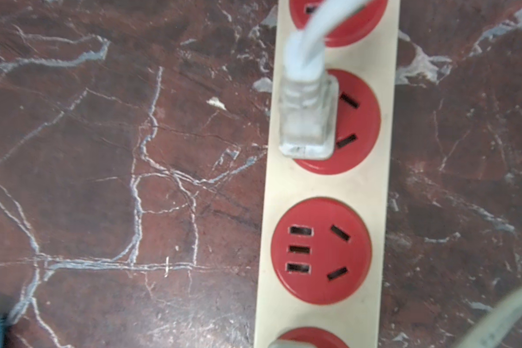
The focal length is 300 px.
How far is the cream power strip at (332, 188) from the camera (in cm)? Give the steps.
Actual span ~ 4.6 cm
Edge pixels: (265, 184), (386, 192)
Span in the image = sqrt((386 - 265)**2 + (192 - 184)**2) = 121 px
Distance from the camera = focal length * actual span / span in the image = 300 * 4.6 / 121 = 11.4 cm
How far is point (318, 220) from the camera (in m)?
0.111
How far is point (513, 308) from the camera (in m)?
0.133
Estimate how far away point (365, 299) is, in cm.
11.0
